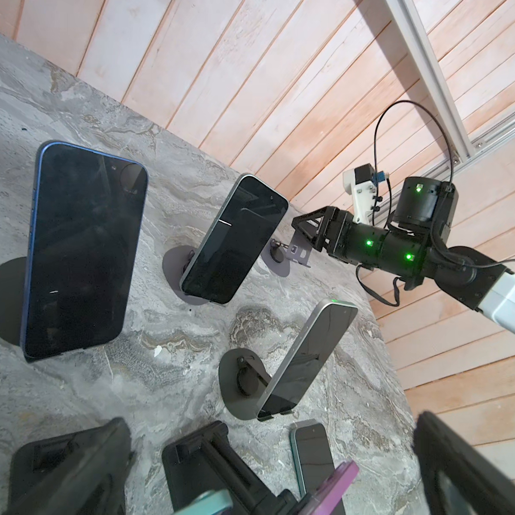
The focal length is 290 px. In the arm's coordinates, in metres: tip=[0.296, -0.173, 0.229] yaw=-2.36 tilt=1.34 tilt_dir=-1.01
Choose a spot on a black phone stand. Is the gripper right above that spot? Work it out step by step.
Black phone stand: at (204, 465)
Where the gripper would land: (71, 502)
Gap right in the image ≈ 0.092 m
Gap up in the image ≈ 0.030 m
Image right, in the arm's axes = (cos(yaw), sin(yaw)) = (cos(-2.36), sin(-2.36)) = (-0.710, -0.704)
Image up, in the arm's axes = (-sin(yaw), cos(yaw)) = (0.704, -0.710)
Move = gap right * image right + gap up * image up = 0.092 * (-0.710, -0.704) + 0.030 * (0.704, -0.710) = (-0.044, -0.086) m
Target = tip + move = (0.296, -0.173) + (-0.044, -0.086) = (0.252, -0.259) m
Distance to move = sqrt((-0.044)^2 + (-0.086)^2) = 0.097 m
Lined up (within 0.02 m)? 0.097 >= 0.02, so no
